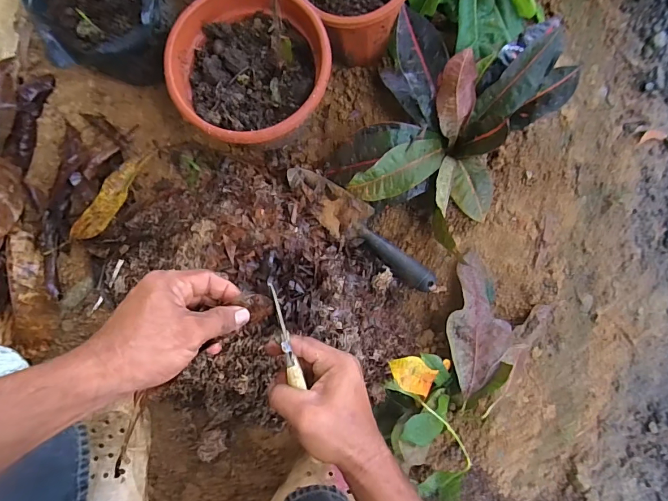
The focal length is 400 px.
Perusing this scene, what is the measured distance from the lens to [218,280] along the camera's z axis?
1.130 ft

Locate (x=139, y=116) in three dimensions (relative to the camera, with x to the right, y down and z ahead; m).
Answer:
(-0.295, -0.204, 0.612)

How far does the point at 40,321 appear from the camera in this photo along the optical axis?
53.4cm

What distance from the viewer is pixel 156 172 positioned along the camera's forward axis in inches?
24.30

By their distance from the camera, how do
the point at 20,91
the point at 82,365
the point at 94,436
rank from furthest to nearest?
the point at 20,91, the point at 94,436, the point at 82,365

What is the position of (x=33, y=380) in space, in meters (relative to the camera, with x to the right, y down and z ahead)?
(-0.176, 0.076, 0.236)

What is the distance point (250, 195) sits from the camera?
561 mm

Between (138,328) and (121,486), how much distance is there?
1.137 feet

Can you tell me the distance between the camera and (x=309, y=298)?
0.53 m

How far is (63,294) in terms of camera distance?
1.792 feet

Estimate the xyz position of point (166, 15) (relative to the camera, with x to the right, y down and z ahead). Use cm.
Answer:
(-21.8, -30.6, 52.4)

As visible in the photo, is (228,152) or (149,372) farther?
(228,152)

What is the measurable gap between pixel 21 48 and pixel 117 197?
0.975 feet

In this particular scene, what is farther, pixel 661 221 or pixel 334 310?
pixel 661 221

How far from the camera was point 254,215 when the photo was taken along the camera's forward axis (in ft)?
1.78

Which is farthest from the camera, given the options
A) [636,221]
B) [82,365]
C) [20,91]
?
[636,221]

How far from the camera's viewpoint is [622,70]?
0.74 meters

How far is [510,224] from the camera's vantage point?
0.64 meters

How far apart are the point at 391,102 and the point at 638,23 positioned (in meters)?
0.53

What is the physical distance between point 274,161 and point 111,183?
232 mm

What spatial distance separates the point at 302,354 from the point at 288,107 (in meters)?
0.31

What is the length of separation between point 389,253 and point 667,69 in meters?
0.67

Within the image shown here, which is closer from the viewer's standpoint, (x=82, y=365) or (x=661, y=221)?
(x=82, y=365)
